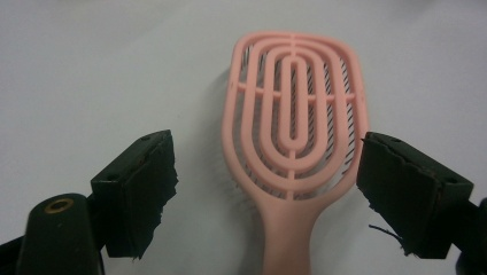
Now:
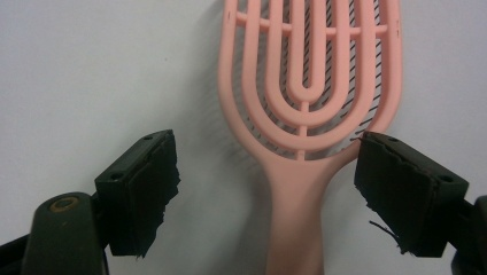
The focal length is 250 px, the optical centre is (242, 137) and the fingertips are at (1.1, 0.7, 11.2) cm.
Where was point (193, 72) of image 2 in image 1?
[200, 127]
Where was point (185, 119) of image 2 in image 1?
[191, 165]
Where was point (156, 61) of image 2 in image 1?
[170, 117]
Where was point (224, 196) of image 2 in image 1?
[222, 238]
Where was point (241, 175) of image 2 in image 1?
[239, 219]
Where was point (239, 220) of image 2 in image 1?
[235, 262]
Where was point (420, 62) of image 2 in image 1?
[387, 126]
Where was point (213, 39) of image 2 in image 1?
[218, 102]
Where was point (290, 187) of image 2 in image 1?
[282, 224]
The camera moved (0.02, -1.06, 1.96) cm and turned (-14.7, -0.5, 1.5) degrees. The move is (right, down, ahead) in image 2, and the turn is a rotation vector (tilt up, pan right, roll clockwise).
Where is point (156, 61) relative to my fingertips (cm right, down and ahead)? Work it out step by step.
Same point in image 1: (170, 117)
Lens distortion: small
Without the rotation = (170, 117) rotated by (14.7, 0.5, -1.5) degrees = (167, 52)
Shift in x = 167 - 156 = 11 px
Pixels from centre = 167 - 242 = -75 px
Depth = (focal length · move right - pixels from centre · move ahead) / shift = (250 · 0.02 - (-75) · 1.96) / 11 = (5 - (-147)) / 11 = 152 / 11 = 13.8 cm
Right of the camera = (x - centre x) · depth / focal length = (156 - 242) · 13.8 / 250 = -4.7 cm
Down from the camera = (y - centre y) · depth / focal length = (61 - 137) · 13.8 / 250 = -4.2 cm
From the fingertips = (right, down, depth) - fingertips = (-4.7, -4.2, 13.8) - (1.1, 0.7, 11.2) = (-5.8, -4.9, 2.6) cm
Would the fingertips close on that exact spot? no
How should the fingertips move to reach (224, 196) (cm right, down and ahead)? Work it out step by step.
Same point in image 1: (222, 238)
Lens distortion: small
Without the rotation = (222, 238) rotated by (14.7, 0.5, -1.5) degrees = (227, 169)
Shift in y = 169 - 196 = -27 px
Pixels from centre = 169 - 137 = 32 px
Depth = (focal length · move down - pixels from centre · move ahead) / shift = (250 · (-1.06) - 32 · 1.96) / (-27) = (-265 - 62.72) / (-27) = -327.72 / (-27) = 12.1 cm
Right of the camera = (x - centre x) · depth / focal length = (224 - 242) · 12.1 / 250 = -0.9 cm
Down from the camera = (y - centre y) · depth / focal length = (196 - 137) · 12.1 / 250 = 2.9 cm
From the fingertips = (right, down, depth) - fingertips = (-0.9, 2.9, 12.1) - (1.1, 0.7, 11.2) = (-2.0, 2.2, 0.9) cm
Would the fingertips close on that exact spot? no
